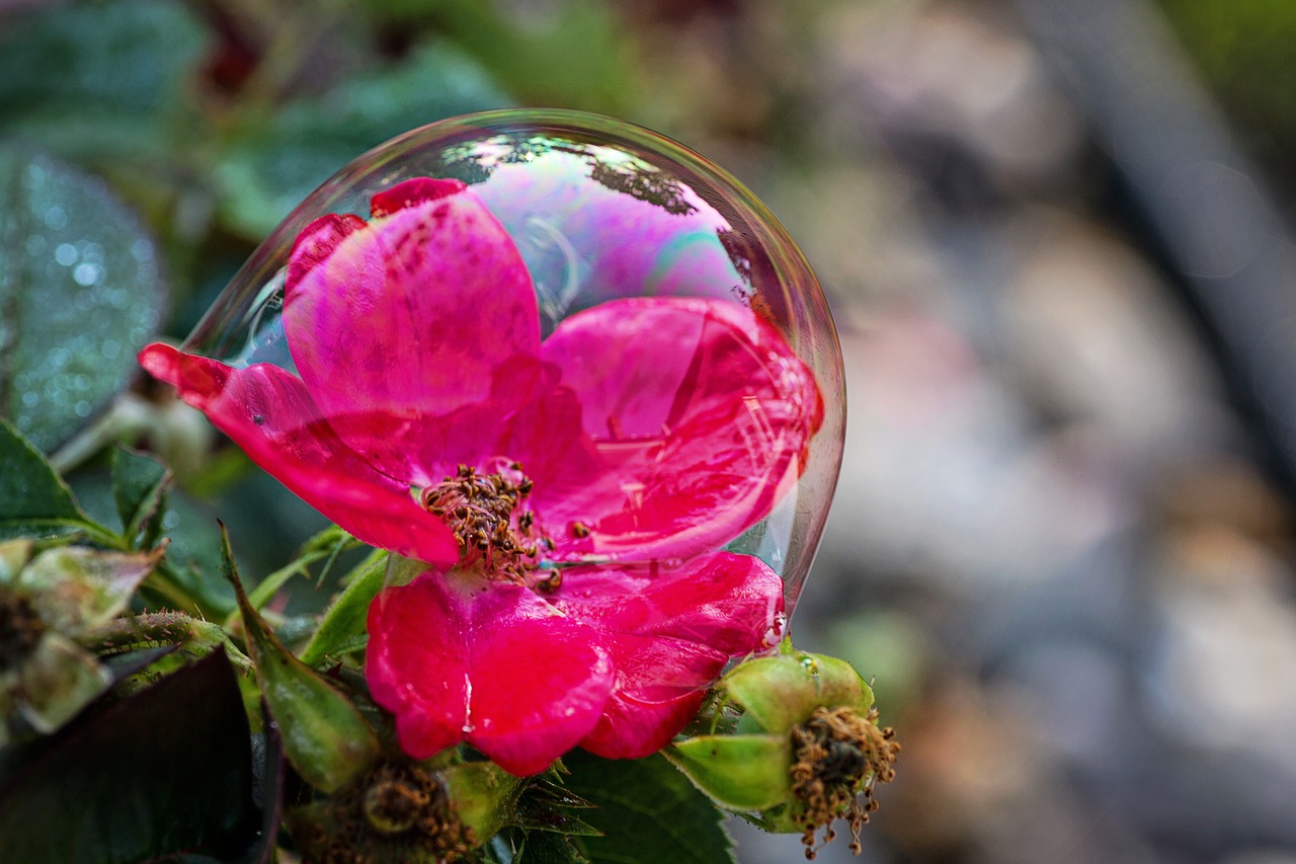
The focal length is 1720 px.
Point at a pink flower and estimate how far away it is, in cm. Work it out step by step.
Location: (523, 475)
Edge pixels: (291, 262), (721, 661)
Size in the image = √((721 - 291)² + (661 - 262)²) = 587 px
Actual size ≈ 5.1 cm
Distance from the camera = focal length × actual size / size in the image = 1720 × 5.1 / 587 = 14.9 cm
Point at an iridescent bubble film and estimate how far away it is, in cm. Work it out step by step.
Location: (591, 255)
Edge pixels: (332, 178), (834, 338)
Size in the image = √((834 - 332)² + (338 - 178)²) = 527 px
Actual size ≈ 4.8 cm
Distance from the camera = focal length × actual size / size in the image = 1720 × 4.8 / 527 = 15.7 cm
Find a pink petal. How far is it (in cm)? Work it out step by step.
Location: (304, 451)
Edge pixels: (153, 344), (454, 562)
Size in the image = √((454 - 153)² + (562 - 344)²) = 372 px
Actual size ≈ 2.8 cm
Distance from the camera = focal length × actual size / size in the image = 1720 × 2.8 / 372 = 12.9 cm
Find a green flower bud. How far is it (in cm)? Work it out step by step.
Location: (795, 747)
Edge pixels: (667, 749), (896, 752)
Size in the image = √((896 - 667)² + (752 - 749)²) = 229 px
Actual size ≈ 1.7 cm
Distance from the camera = focal length × actual size / size in the image = 1720 × 1.7 / 229 = 12.8 cm
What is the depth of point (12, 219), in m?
0.192
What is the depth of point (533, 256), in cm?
15.3
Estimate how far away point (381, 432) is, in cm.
14.6
